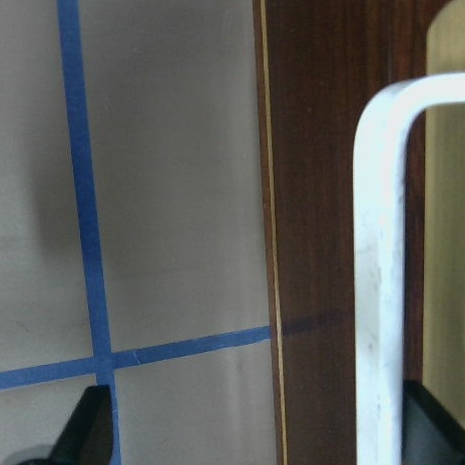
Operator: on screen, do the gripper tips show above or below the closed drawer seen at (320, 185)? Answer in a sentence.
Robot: The gripper tips appear below the closed drawer seen at (320, 185) in the photo.
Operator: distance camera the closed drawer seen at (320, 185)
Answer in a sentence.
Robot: Seen from the camera, the closed drawer seen at (320, 185) lies at a depth of 8.6 inches.
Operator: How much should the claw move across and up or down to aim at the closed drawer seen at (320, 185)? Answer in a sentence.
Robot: You point straight at the closed drawer seen at (320, 185) after moving 1.5 inches right and 2.8 inches up.
